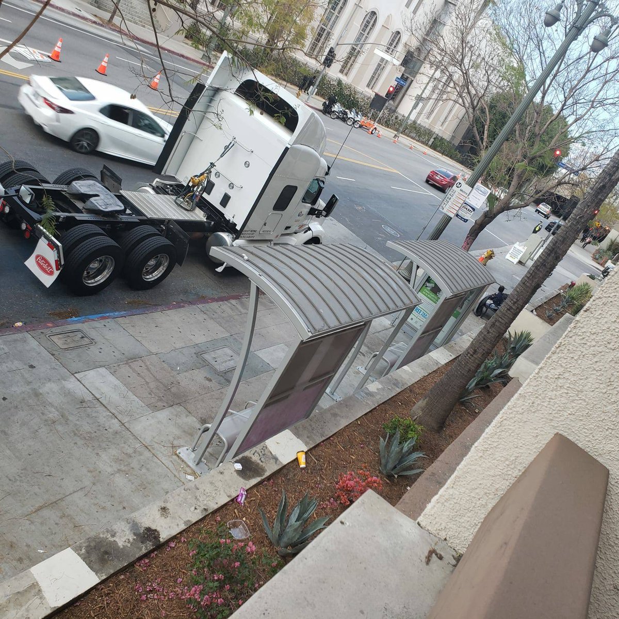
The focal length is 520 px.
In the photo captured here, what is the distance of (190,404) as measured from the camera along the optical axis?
721 centimetres

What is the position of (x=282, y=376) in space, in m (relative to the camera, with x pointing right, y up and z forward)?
(-0.29, -0.73, 5.61)

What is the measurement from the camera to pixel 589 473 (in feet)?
10.0

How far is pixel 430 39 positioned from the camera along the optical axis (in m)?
18.8

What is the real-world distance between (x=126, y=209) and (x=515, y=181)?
12.0m

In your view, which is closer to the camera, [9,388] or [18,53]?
[9,388]

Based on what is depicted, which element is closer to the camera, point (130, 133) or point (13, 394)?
point (13, 394)

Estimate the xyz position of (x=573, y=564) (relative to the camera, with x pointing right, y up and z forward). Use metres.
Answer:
(1.27, -1.23, 2.50)

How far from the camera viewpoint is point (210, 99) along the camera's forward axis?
1049cm

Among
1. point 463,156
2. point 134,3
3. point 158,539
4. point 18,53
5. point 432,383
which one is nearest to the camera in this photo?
point 158,539

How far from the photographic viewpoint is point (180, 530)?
450 cm

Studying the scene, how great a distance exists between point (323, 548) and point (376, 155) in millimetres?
33726

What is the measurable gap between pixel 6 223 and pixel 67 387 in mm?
4128

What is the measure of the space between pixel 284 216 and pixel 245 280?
1.69 m

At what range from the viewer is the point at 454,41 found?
68.5ft

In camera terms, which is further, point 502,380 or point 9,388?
point 502,380

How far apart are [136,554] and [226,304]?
657cm

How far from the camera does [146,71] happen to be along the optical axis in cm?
2312

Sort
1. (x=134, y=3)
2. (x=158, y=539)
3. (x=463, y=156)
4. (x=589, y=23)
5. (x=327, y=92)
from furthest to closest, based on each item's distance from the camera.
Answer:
(x=463, y=156), (x=327, y=92), (x=134, y=3), (x=589, y=23), (x=158, y=539)

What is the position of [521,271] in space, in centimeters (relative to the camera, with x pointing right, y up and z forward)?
(1045, 189, 2556)

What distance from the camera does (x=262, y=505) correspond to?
204 inches

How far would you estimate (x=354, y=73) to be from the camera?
52.8 metres

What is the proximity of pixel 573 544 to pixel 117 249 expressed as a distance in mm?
7322
